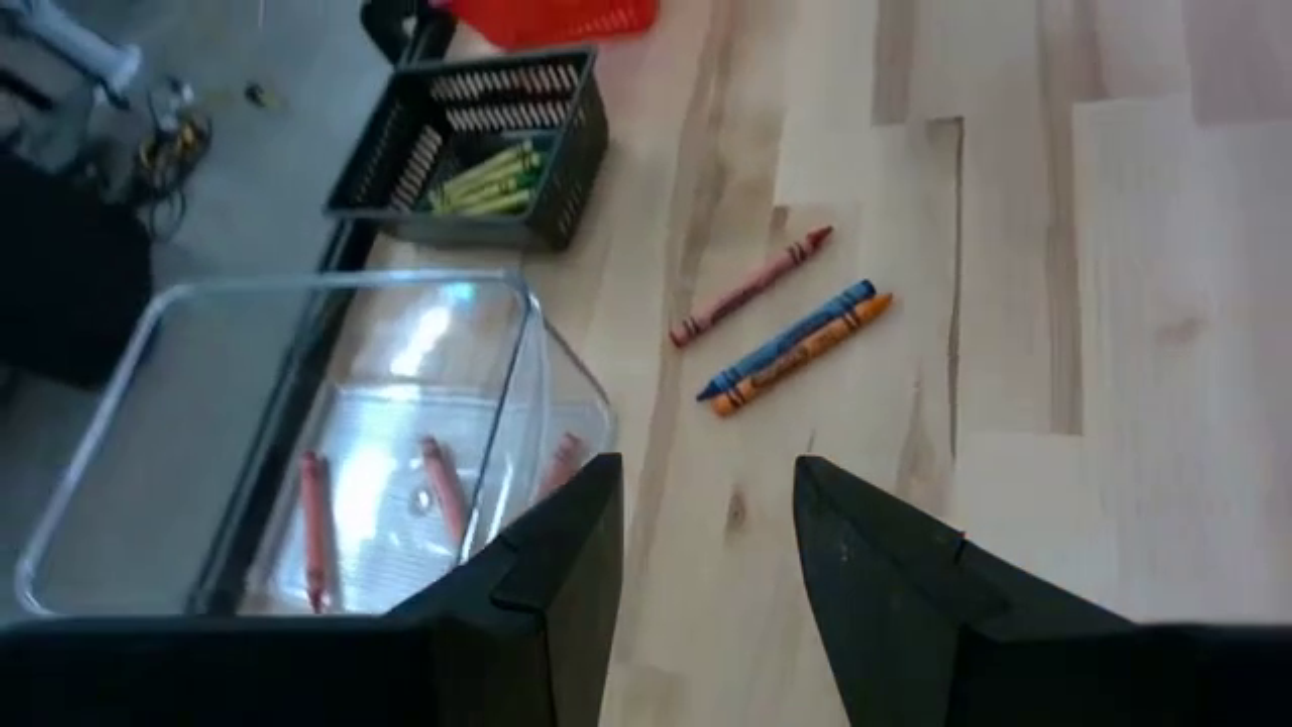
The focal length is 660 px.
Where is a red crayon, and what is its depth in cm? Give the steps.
Position in the image: (800, 251)
Edges: (672, 341), (833, 229)
Span in the image = √((833 - 672)² + (341 - 229)²) = 196 px
True span ≈ 9.3 cm
Distance = focal length · true span / span in the image = 660 · 9.3 / 196 = 31.3 cm
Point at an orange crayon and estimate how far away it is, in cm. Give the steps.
Position in the image: (814, 346)
Edges: (715, 411), (891, 296)
Span in the image = √((891 - 715)² + (411 - 296)²) = 210 px
True span ≈ 9.1 cm
Distance = focal length · true span / span in the image = 660 · 9.1 / 210 = 28.6 cm
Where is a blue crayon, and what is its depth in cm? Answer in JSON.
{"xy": [756, 362], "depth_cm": 29.4}
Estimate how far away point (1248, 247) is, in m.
0.242
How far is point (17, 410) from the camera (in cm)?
214.8
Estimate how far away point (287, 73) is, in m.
2.392
